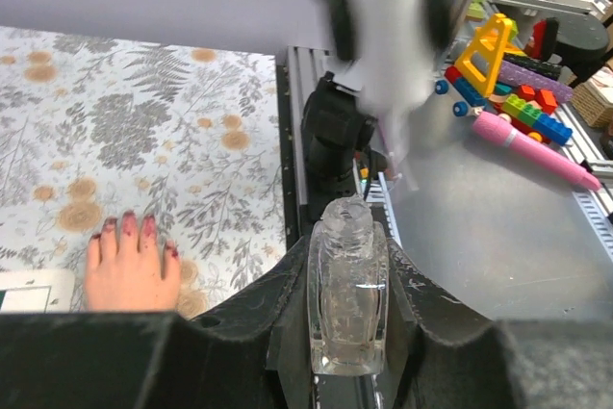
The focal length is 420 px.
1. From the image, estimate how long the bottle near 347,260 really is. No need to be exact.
5 cm end to end.
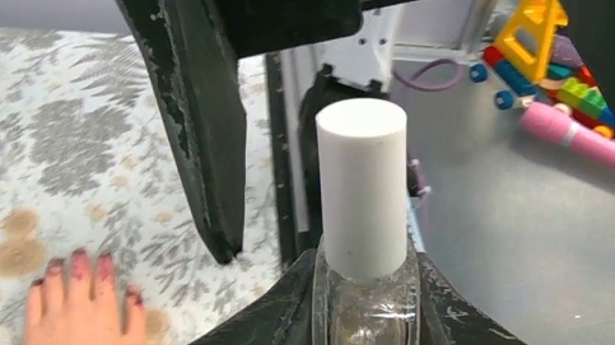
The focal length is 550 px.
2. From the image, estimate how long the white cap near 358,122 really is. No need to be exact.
3 cm end to end.
